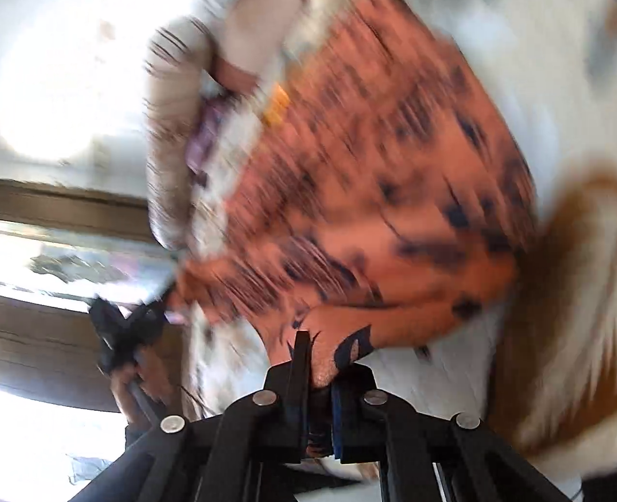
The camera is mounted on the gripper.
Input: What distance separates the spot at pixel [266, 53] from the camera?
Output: 56.5 centimeters.
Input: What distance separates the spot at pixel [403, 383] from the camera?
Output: 16.8 centimeters.
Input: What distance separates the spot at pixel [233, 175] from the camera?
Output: 64.0 centimeters.
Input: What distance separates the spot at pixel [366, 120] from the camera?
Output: 24.1 centimeters.
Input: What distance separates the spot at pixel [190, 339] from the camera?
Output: 80.2 centimeters.
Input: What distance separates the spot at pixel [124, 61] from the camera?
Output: 75.4 centimeters.
